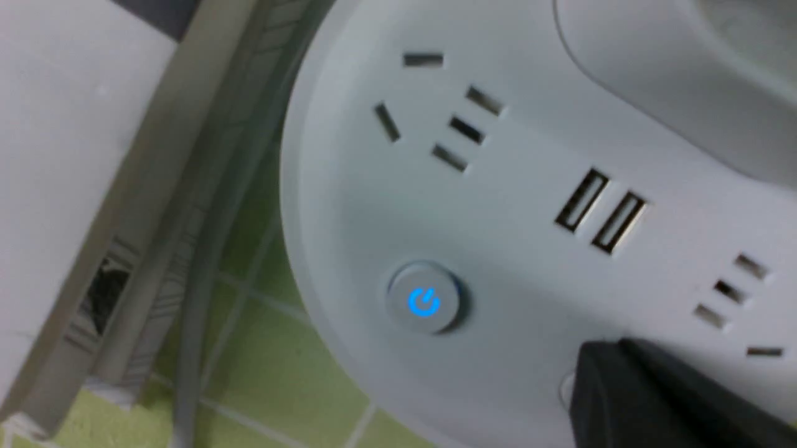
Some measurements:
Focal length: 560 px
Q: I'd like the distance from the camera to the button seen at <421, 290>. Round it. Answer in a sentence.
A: The distance from the camera to the button seen at <421, 290> is 12 cm.
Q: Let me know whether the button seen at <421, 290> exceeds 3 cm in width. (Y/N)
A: N
